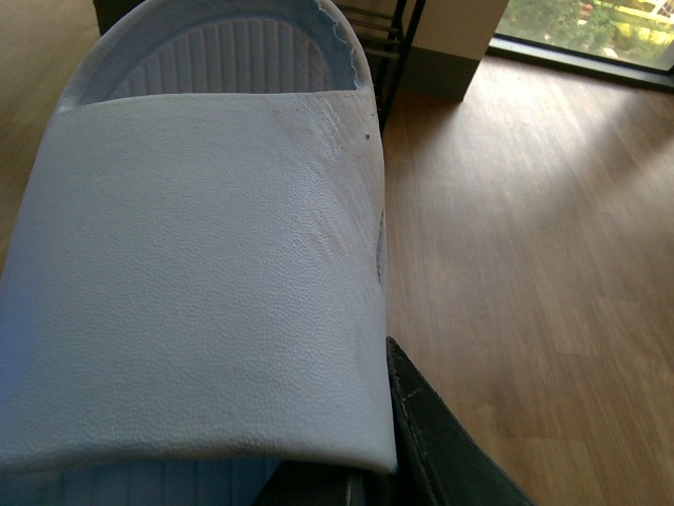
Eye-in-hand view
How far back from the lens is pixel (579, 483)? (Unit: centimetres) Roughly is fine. It's about 56 cm away.
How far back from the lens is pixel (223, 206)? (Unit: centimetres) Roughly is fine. It's about 7 cm away.
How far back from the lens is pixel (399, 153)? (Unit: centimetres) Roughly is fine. It's about 91 cm away.
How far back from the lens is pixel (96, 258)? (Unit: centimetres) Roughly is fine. It's about 7 cm away.
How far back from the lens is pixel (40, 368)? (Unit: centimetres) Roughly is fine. It's about 6 cm away.
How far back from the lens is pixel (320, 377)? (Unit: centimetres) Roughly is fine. It's about 6 cm away.
